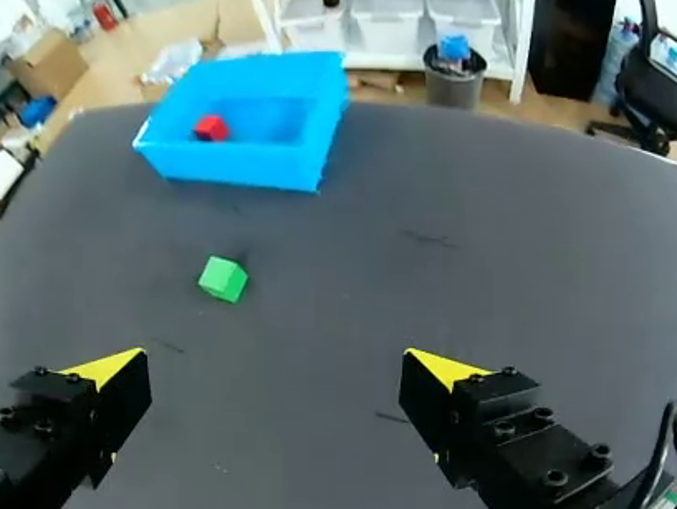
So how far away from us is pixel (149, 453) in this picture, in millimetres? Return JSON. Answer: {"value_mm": 255}
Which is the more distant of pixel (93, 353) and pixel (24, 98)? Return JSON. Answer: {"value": "pixel (24, 98)"}
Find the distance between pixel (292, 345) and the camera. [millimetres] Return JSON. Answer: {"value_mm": 290}
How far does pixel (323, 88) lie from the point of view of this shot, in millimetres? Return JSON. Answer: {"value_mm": 328}
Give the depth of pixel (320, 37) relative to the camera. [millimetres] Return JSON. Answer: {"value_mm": 1319}
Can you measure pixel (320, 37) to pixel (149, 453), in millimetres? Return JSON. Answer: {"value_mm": 1560}
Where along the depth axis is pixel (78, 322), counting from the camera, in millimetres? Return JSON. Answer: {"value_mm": 327}
